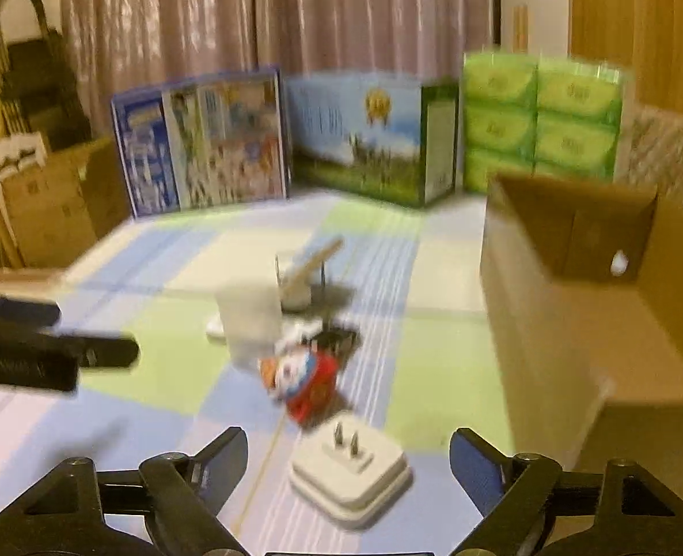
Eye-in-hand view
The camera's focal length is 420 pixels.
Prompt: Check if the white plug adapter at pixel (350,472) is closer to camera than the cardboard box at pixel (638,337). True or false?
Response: true

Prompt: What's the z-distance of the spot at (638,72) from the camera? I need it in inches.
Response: 23.4 in or so.

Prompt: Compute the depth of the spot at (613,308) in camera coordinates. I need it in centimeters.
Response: 40.9 cm, roughly.

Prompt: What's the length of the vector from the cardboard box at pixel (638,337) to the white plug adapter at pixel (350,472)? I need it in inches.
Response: Roughly 13.1 in.

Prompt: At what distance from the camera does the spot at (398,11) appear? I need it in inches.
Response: About 51.7 in from the camera.

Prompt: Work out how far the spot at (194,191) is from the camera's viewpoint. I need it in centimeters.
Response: That's 67.7 cm.

